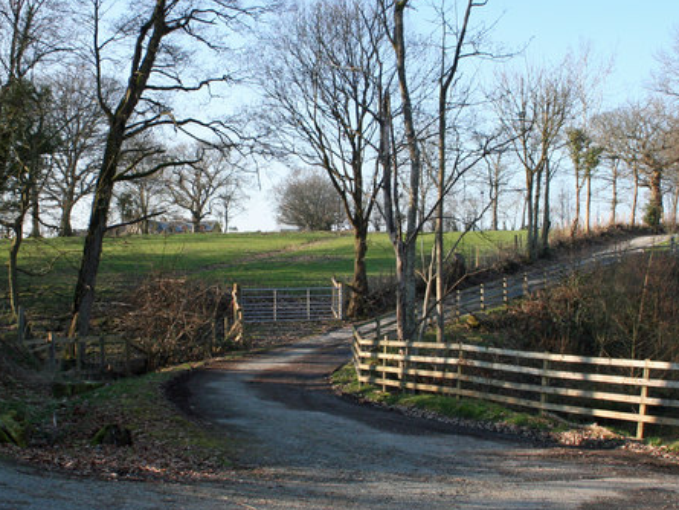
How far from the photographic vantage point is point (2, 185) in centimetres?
2396

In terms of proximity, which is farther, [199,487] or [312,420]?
[312,420]

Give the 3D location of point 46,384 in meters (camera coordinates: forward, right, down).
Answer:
(17.66, -7.15, 3.15)

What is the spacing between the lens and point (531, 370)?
1384cm

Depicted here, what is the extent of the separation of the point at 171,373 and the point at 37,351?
3927mm

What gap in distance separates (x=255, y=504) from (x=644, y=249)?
27.9 meters

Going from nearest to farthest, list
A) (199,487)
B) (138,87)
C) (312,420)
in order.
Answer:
(199,487) < (312,420) < (138,87)

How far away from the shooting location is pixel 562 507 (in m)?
7.99

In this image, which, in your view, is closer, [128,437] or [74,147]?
[128,437]

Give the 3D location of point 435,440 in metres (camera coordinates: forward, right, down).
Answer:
(12.41, 1.65, 3.18)

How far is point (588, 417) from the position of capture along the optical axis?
1643 cm

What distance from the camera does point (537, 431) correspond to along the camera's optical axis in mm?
12918

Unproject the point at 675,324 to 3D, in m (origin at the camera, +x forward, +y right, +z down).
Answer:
(23.07, 10.61, 2.20)

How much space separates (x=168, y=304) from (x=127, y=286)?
8.50m

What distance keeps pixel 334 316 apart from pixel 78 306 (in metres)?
14.7

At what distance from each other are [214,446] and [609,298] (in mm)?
16907

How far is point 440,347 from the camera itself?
1636cm

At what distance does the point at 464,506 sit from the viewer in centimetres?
806

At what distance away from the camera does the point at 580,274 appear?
2889 cm

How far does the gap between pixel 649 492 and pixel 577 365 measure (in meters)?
12.0

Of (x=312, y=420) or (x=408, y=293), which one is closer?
(x=312, y=420)

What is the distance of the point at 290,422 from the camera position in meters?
14.1

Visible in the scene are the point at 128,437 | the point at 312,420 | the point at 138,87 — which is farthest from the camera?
the point at 138,87
